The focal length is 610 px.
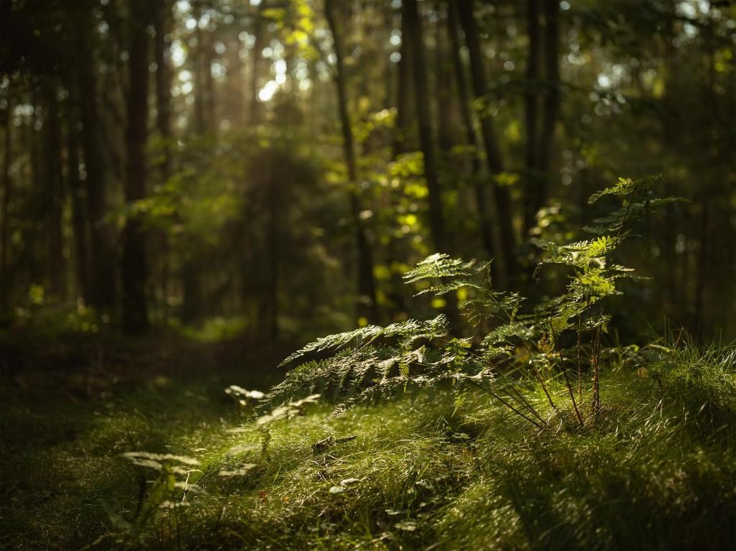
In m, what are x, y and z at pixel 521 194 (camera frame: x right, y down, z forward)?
(2.07, -1.09, 8.27)

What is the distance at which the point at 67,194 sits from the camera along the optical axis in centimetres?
1184

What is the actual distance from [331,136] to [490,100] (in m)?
3.85

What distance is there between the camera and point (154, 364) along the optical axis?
857 cm

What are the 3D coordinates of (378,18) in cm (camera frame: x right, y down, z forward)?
(26, -630, 1505)

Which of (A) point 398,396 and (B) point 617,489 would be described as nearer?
(B) point 617,489

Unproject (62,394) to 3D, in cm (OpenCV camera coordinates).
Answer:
(-320, 124, 643)

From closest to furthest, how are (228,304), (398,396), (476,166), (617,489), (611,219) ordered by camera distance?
(617,489)
(611,219)
(398,396)
(476,166)
(228,304)

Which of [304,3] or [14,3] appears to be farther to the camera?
[304,3]

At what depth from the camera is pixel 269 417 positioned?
310 centimetres

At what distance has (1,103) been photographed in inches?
327

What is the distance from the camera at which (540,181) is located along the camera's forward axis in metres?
7.69

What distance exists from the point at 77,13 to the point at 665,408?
22.5ft

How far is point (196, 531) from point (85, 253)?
1222 cm

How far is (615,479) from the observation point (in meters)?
2.73

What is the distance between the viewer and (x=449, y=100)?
15586mm

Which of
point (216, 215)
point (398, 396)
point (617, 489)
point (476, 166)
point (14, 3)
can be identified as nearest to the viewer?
point (617, 489)

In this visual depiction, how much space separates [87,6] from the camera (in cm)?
677

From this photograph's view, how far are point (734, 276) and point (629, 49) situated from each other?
811 centimetres

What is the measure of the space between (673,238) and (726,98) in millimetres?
3004

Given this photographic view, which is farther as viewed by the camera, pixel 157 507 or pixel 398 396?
pixel 398 396

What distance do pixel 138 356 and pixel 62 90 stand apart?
550 centimetres

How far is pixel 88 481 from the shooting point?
4.02 meters
